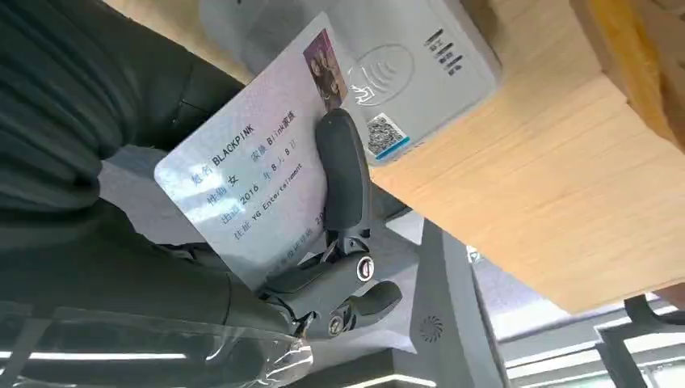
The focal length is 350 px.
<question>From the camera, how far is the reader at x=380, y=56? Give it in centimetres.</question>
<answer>15</answer>
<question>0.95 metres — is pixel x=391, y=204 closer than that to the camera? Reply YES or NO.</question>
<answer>NO</answer>
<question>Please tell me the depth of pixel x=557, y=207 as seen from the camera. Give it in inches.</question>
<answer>12</answer>
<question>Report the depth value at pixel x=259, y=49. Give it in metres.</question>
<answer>0.15</answer>
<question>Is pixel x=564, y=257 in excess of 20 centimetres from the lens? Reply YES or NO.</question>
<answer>YES</answer>
